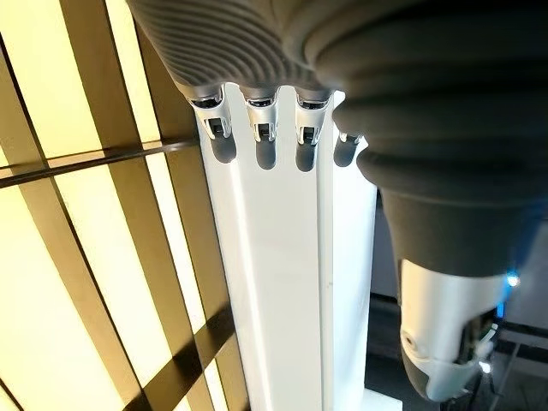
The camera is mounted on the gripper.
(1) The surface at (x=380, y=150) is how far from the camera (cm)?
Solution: 6.3 cm
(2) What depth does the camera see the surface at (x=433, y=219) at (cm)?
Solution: 6.2 cm
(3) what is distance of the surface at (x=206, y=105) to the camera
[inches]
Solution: 4.9 in
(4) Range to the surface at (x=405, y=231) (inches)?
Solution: 2.7 in
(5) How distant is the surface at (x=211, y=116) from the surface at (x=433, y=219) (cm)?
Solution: 11.3 cm
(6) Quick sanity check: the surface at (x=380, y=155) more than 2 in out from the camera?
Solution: yes
